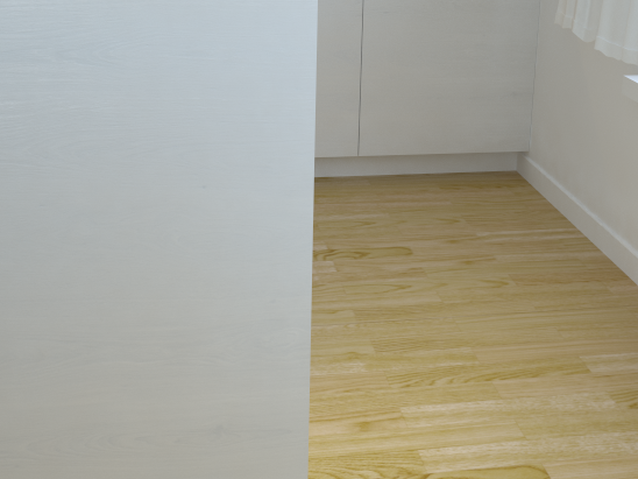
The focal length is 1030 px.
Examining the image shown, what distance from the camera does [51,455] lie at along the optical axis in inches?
63.2

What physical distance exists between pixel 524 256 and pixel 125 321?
1614 millimetres

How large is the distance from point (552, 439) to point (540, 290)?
2.28 ft

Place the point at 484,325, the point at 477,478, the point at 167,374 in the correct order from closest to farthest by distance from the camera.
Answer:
the point at 167,374 < the point at 477,478 < the point at 484,325

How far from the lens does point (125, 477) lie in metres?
1.64

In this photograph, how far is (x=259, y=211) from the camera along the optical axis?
4.96 feet

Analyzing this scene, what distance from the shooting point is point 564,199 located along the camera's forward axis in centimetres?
320

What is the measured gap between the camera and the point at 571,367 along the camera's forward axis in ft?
7.65

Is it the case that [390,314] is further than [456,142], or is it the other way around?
[456,142]

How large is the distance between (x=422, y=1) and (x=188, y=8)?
1988 millimetres

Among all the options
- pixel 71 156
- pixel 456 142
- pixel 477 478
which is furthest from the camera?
pixel 456 142

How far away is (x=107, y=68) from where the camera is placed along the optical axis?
1.40m

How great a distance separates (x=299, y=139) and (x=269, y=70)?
111 millimetres

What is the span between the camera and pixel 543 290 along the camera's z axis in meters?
2.70

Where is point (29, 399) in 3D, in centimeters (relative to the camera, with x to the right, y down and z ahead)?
(-42, 23, 157)

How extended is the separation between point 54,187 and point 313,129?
1.21ft

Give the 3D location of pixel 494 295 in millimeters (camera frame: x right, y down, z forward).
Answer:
(451, 142, 2671)

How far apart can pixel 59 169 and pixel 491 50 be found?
2188 millimetres

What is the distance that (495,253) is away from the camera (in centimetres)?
293

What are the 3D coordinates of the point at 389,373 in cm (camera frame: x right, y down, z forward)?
(15, 29, 230)

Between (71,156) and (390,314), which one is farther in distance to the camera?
(390,314)

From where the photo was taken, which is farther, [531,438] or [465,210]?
[465,210]

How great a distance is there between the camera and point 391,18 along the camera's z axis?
3259 mm
